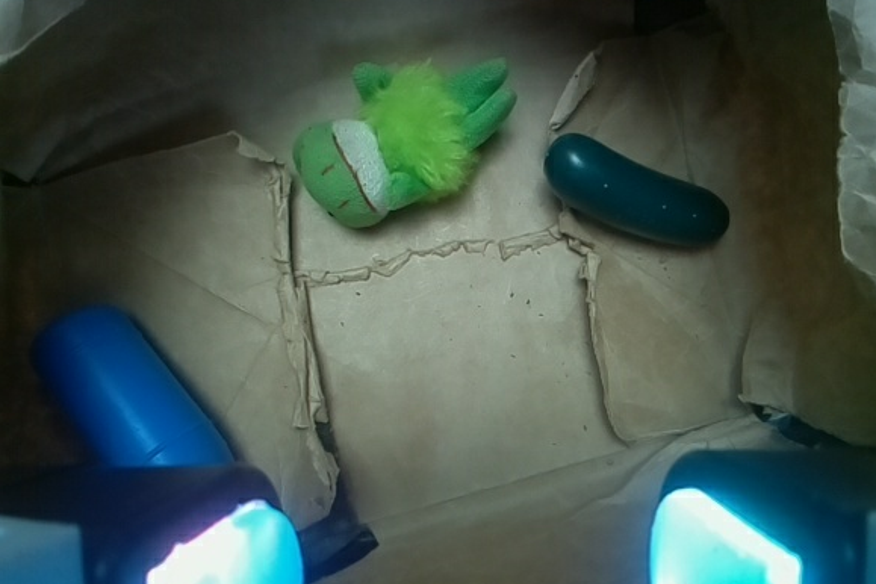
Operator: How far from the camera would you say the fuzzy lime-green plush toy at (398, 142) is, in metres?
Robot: Roughly 0.155 m from the viewpoint.
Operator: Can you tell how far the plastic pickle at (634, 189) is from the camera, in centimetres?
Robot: Close to 16.4 cm.
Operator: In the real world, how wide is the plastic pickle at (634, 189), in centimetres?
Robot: Roughly 2.2 cm.
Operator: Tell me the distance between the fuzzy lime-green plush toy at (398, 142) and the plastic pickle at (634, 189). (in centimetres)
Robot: Straight line: 7.9 cm.
